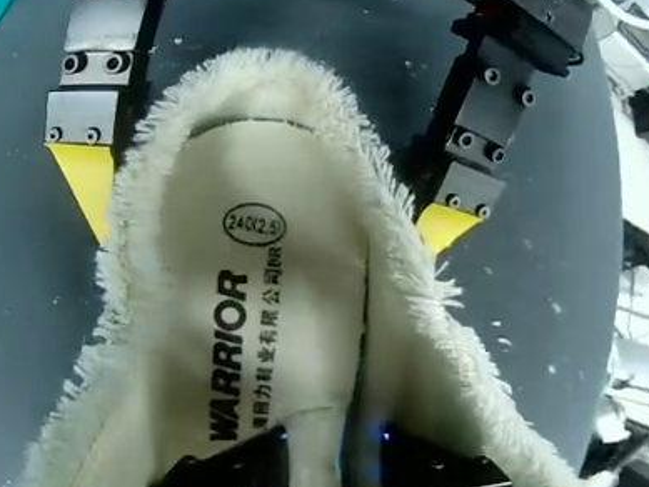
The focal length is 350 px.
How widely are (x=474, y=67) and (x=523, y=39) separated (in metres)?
0.017

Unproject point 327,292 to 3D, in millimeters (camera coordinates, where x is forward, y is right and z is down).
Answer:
(106, 1, 15)

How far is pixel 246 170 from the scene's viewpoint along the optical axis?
0.103 meters

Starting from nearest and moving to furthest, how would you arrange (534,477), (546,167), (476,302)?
(534,477)
(476,302)
(546,167)

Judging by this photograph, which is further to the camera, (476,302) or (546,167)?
(546,167)

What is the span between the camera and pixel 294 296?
105 millimetres

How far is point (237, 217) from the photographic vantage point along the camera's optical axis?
103 millimetres

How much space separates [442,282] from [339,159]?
6.4 centimetres

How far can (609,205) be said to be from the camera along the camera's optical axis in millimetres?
171

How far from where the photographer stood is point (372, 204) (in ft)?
0.312

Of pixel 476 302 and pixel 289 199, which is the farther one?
pixel 476 302

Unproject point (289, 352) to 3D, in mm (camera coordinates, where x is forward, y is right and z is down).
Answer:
(102, -11, 33)

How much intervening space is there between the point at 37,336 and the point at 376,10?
19.5 cm

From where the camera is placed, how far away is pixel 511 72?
81mm

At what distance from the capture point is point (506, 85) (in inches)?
3.28

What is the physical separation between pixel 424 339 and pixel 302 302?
38 millimetres

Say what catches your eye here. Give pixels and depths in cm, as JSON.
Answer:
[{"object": "insole", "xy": [244, 316], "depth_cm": 10.1}]

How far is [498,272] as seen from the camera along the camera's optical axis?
0.139 meters
